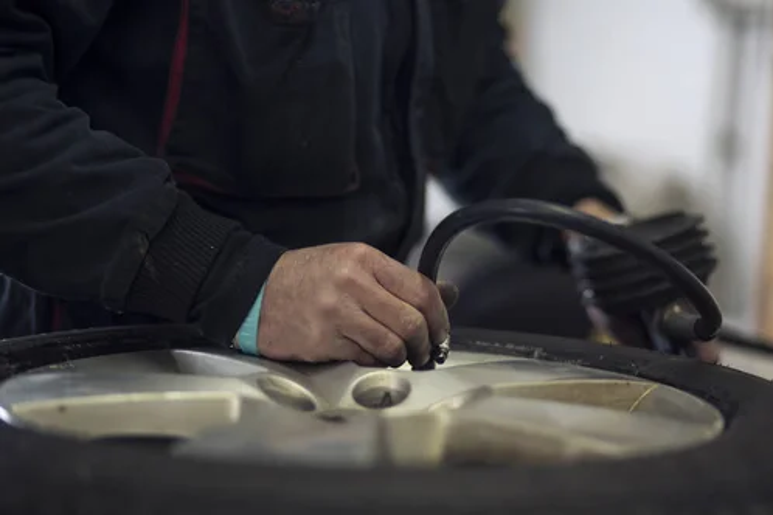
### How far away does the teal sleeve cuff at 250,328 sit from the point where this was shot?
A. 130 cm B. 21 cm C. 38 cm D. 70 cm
A. 130 cm

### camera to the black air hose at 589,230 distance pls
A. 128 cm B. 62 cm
A. 128 cm

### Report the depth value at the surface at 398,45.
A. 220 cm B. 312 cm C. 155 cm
C. 155 cm

